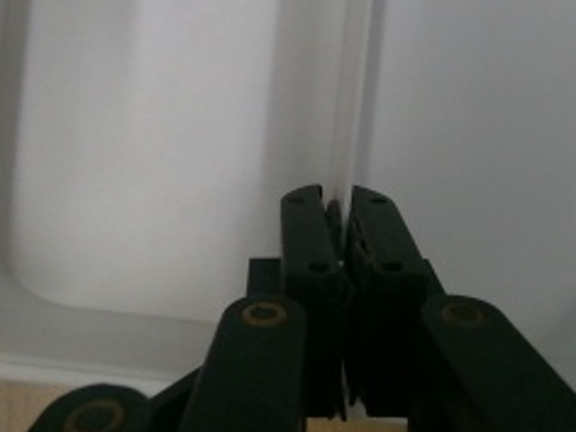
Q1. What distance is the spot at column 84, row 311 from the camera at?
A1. Approximately 13.9 cm

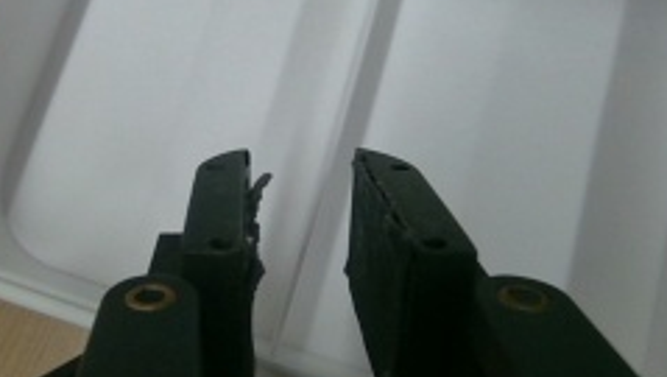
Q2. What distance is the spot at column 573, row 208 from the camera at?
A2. Approximately 14.0 cm

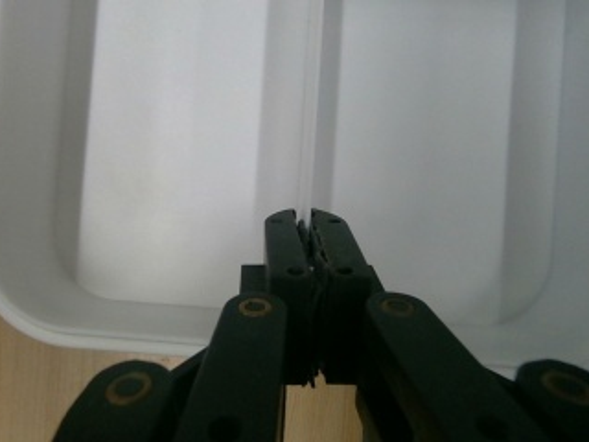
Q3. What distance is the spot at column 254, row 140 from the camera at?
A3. Approximately 18.5 cm

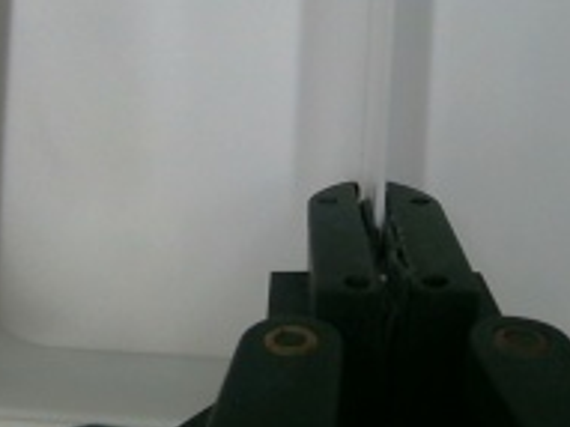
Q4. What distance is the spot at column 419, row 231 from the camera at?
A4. Approximately 9.5 cm

